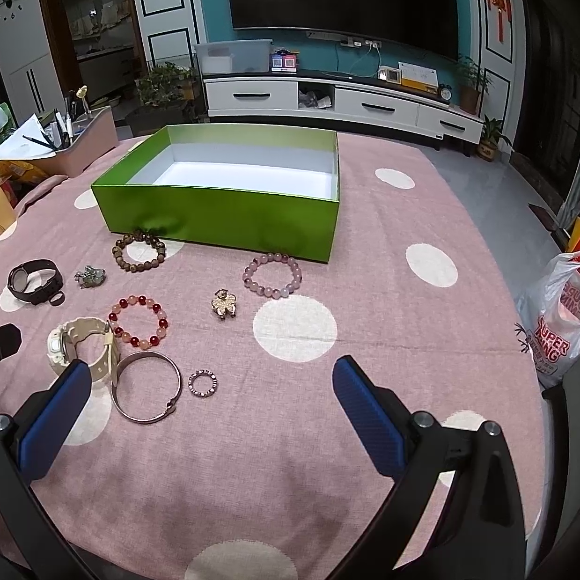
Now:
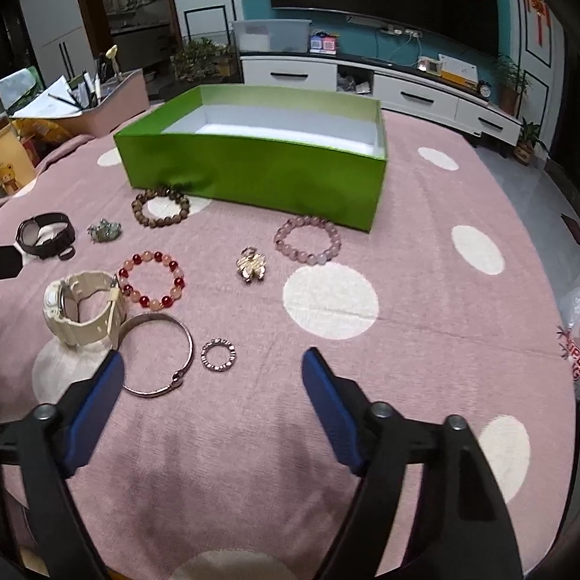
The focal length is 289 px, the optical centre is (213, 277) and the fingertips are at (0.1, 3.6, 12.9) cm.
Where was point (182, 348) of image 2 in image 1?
[171, 379]
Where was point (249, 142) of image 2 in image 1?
[214, 192]
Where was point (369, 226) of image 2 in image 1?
[327, 257]
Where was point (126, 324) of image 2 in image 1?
[121, 363]
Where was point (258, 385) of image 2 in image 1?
[238, 406]
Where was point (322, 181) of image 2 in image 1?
[282, 222]
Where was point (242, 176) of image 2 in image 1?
[210, 221]
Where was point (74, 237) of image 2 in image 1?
[62, 283]
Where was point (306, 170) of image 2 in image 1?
[267, 213]
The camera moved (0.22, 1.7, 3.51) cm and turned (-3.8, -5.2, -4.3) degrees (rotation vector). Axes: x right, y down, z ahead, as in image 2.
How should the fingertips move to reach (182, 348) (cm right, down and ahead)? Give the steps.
Same point in image 1: (171, 379)
Lens distortion: small
Corrected for the turn = (171, 379) rotated by (3.8, 5.2, 4.3) degrees = (191, 355)
Disparity in x = 191 - 182 = 9 px, too small to triangulate
Estimated depth: about 18.9 cm
Right of the camera = (x - centre x) * depth / focal length = (182 - 213) * 18.9 / 289 = -2.0 cm
Down from the camera = (y - centre y) * depth / focal length = (348 - 277) * 18.9 / 289 = 4.6 cm
Offset = (right, down, depth) - fingertips = (-2.0, 4.6, 18.9) - (0.1, 3.6, 12.9) = (-2.1, 1.0, 6.0) cm
Between the fingers? no
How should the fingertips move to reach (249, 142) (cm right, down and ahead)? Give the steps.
Same point in image 1: (214, 192)
Lens distortion: too large to triangulate
Estimated depth: about 22.0 cm
Right of the camera: about 3.0 cm
Down from the camera: about -11.2 cm
Offset = (right, down, depth) - fingertips = (3.0, -11.2, 22.0) - (0.1, 3.6, 12.9) = (2.9, -14.8, 9.1) cm
Between the fingers? no
